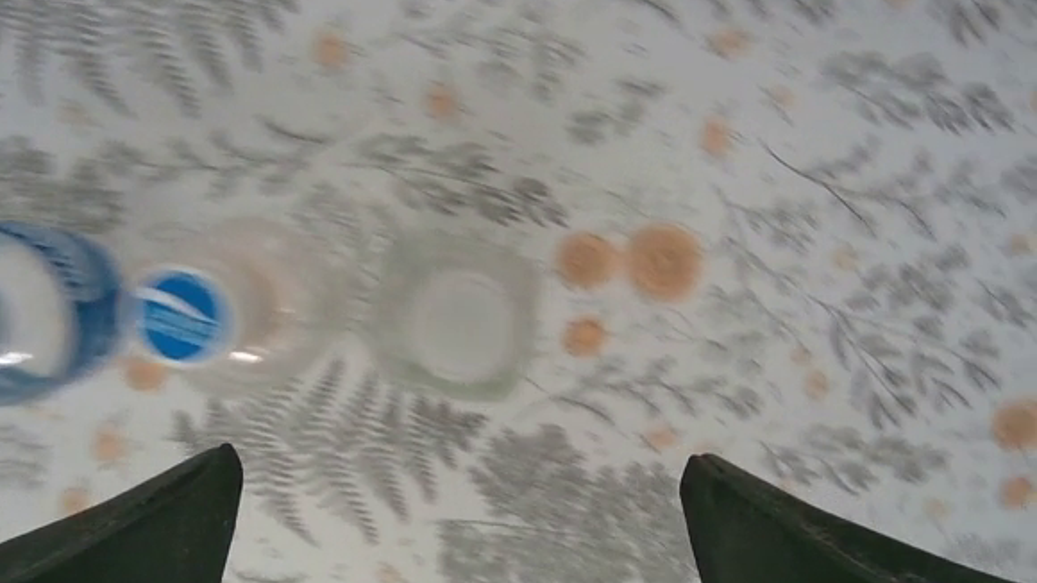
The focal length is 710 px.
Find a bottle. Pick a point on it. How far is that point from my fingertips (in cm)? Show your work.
Where the fingertips would meet: at (460, 465), depth: about 14.9 cm
Bottle: at (6, 306), depth: about 21.0 cm
Ahead = object depth - fingertip depth = 21.0 - 14.9 = 6.1 cm
Right of the fingertips: about -13.7 cm
Down from the fingertips: about -4.0 cm
Distance = sqrt(ahead^2 + right^2 + down^2) = sqrt(6.1^2 + (-13.7)^2 + (-4.0)^2) = 15.5 cm
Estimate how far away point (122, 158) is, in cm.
33.6
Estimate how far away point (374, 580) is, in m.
0.37
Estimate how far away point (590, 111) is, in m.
0.35
